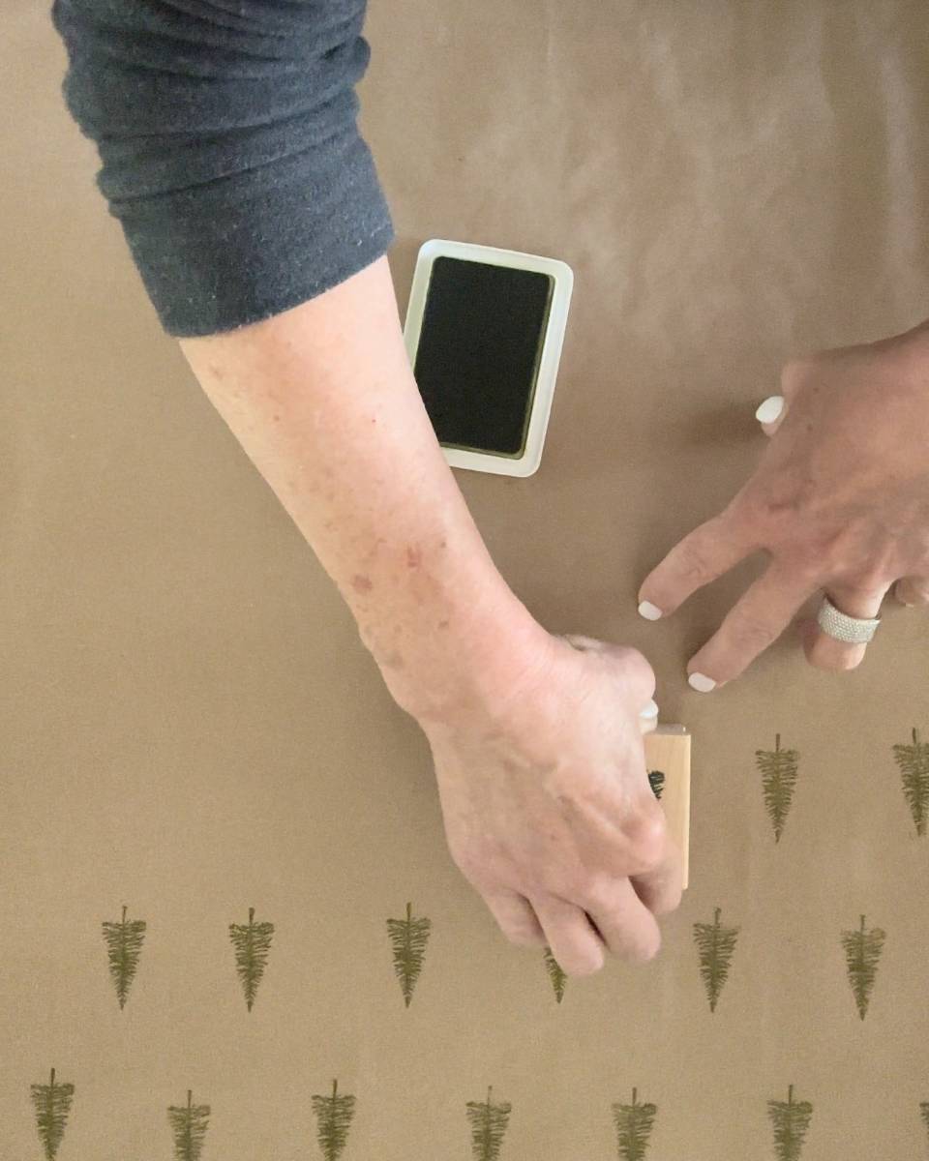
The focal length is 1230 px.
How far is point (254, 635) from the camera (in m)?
0.522
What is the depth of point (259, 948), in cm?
50.8
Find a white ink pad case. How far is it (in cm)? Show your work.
Location: (487, 349)
Edge pixels: (477, 245), (495, 472)
Size in the image = √((495 - 477)² + (472 - 245)²) = 228 px
Actual size ≈ 9.7 cm
Depth = focal length · actual size / size in the image = 1230 · 9.7 / 228 = 52.3 cm
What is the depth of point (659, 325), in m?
0.527
